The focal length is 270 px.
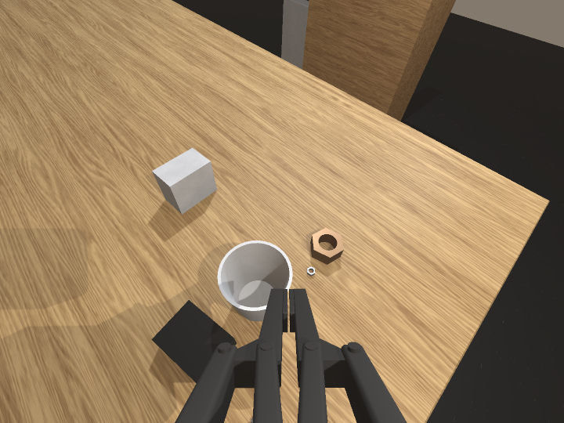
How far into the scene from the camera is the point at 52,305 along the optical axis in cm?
30.4

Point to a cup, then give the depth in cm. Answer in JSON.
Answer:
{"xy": [253, 276], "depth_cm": 32.0}

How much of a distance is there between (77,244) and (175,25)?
2.429ft

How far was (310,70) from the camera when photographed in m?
1.581

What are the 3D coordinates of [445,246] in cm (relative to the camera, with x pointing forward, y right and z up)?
(37.3, 22.8, -4.9)

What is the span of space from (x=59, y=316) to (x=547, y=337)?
1.641m

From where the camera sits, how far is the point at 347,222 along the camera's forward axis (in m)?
0.391

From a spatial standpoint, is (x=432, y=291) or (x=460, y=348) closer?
(x=460, y=348)

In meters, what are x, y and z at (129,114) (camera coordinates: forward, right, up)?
(0.523, -0.298, 0.189)

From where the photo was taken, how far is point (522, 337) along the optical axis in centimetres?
111.5

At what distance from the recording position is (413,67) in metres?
1.256

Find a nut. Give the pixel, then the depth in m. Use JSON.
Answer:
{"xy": [311, 269], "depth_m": 0.341}

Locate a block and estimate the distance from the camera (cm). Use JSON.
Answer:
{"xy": [191, 339], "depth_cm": 26.4}

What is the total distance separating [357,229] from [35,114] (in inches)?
24.74

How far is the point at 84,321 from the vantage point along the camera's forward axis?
29.5cm

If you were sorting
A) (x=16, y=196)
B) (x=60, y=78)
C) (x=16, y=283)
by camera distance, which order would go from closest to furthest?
1. (x=16, y=283)
2. (x=16, y=196)
3. (x=60, y=78)

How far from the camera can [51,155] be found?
44.7 cm

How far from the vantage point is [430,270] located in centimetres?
35.0

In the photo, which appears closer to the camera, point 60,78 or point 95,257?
point 95,257

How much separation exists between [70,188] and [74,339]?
233mm
